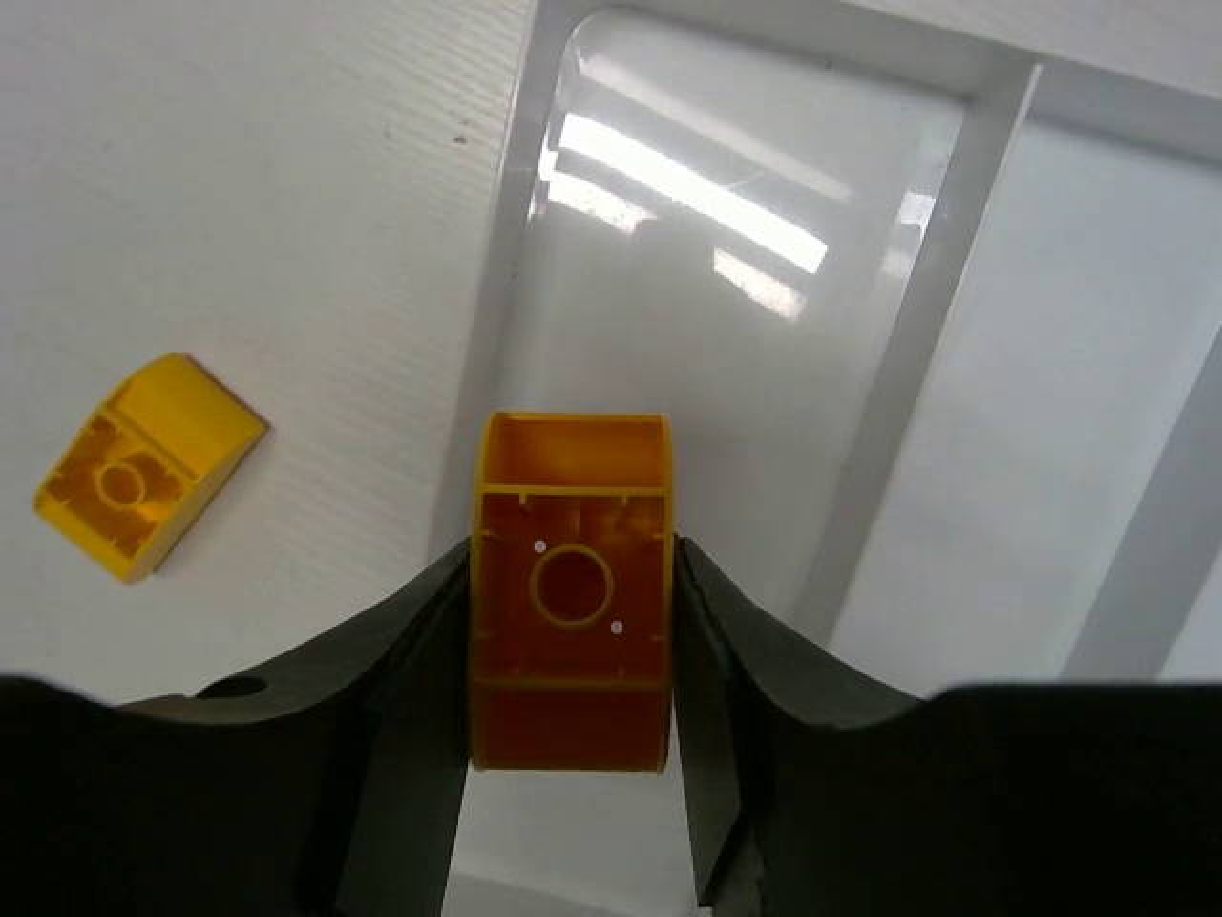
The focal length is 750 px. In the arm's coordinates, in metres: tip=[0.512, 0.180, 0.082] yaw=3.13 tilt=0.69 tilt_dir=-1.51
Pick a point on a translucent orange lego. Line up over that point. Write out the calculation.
Translucent orange lego: at (575, 526)
Going straight down, the gripper lands at: (579, 553)
Offset right in the picture ≈ 0.000 m
Offset up in the picture ≈ 0.010 m
Picture right, in the arm's axes = (cos(yaw), sin(yaw)) = (cos(3.13), sin(3.13)) = (-1.000, 0.012)
Picture up, in the arm's axes = (-sin(yaw), cos(yaw)) = (-0.012, -1.000)
Move = offset right · picture right + offset up · picture up = 0.000 · (-1.000, 0.012) + 0.010 · (-0.012, -1.000) = (0.000, -0.010) m
Goal = tip + move = (0.512, 0.180) + (0.000, -0.010) = (0.512, 0.170) m
Length of the move = √(0.000² + (-0.010)²) = 0.010 m
Lined up to begin with (within 0.02 m)? 0.010 < 0.02, so yes
